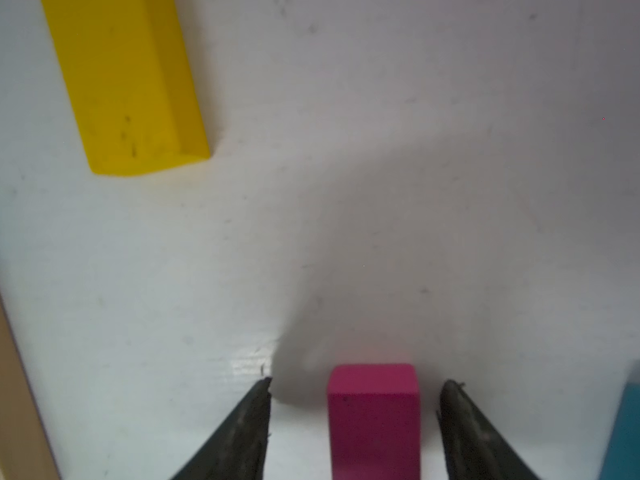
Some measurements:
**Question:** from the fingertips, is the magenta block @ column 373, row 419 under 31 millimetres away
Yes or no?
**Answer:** yes

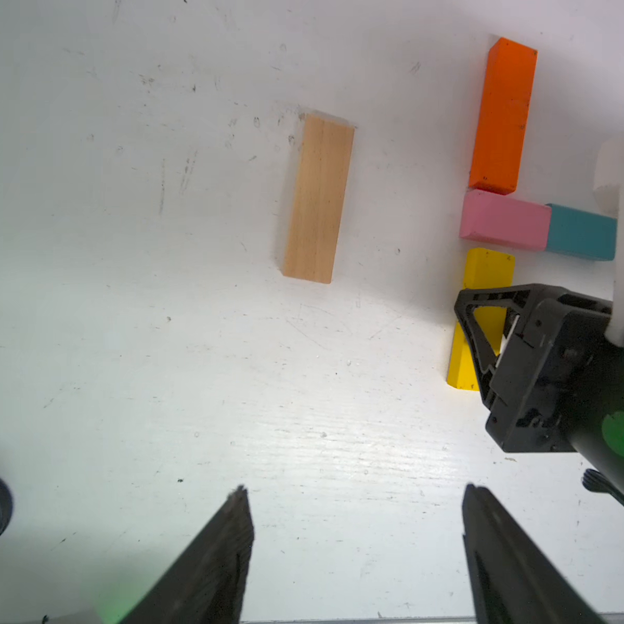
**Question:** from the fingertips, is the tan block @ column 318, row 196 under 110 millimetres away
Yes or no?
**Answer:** no

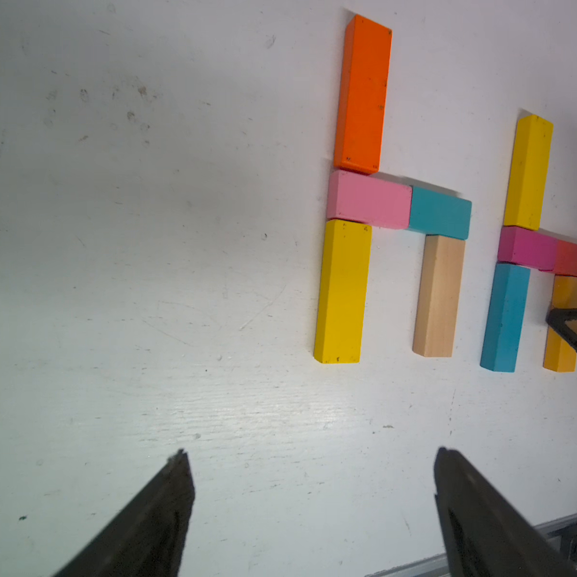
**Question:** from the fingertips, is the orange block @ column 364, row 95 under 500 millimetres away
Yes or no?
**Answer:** yes

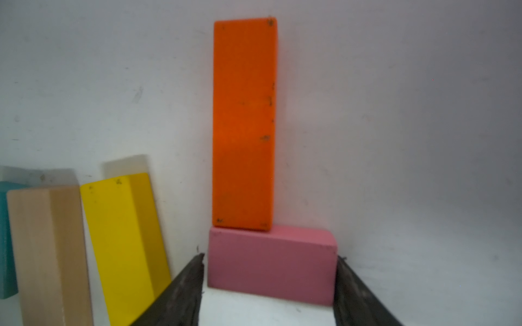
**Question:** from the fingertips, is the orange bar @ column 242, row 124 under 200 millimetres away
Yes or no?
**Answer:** yes

